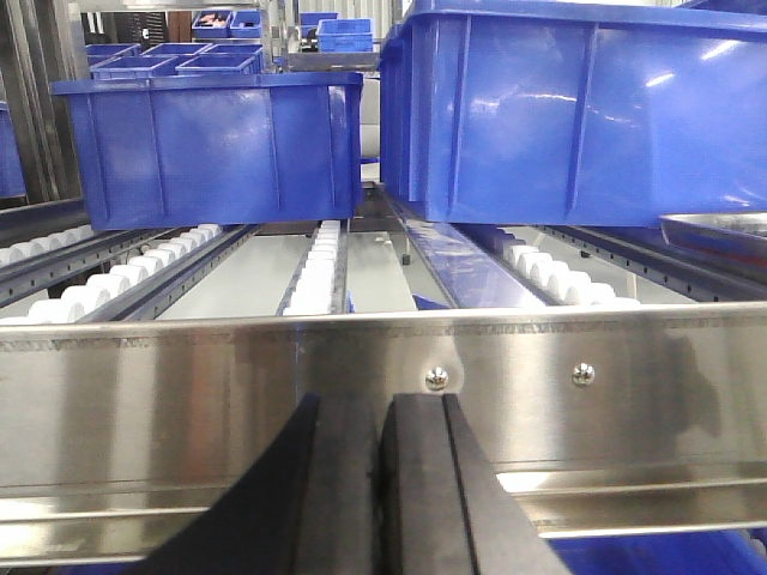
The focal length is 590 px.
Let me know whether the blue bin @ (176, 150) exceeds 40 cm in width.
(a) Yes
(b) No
b
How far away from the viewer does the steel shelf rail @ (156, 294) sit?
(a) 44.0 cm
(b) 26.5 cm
a
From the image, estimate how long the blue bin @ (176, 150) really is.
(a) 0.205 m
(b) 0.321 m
b
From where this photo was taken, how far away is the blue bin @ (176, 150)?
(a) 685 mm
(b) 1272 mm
a
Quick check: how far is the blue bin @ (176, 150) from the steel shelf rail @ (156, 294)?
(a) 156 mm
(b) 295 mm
b
